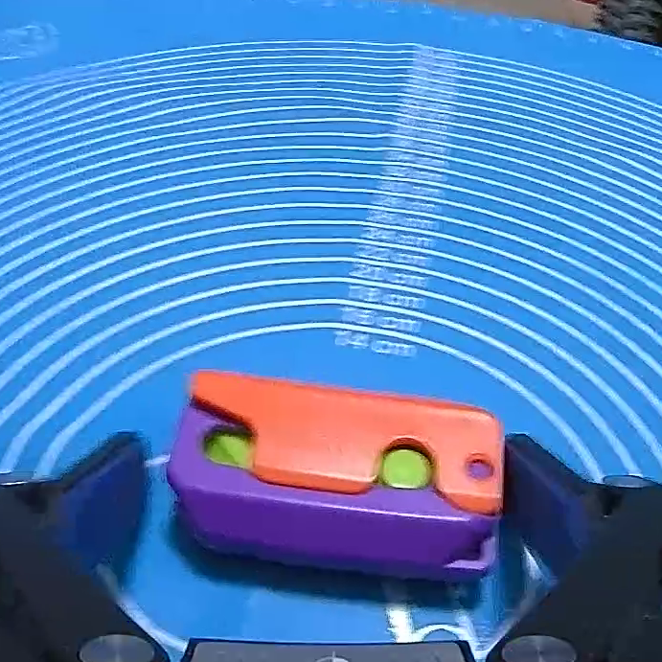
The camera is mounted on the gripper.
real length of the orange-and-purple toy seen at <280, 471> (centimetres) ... 6.6
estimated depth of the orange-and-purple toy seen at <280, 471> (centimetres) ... 13.6
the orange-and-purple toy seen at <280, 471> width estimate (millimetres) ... 37
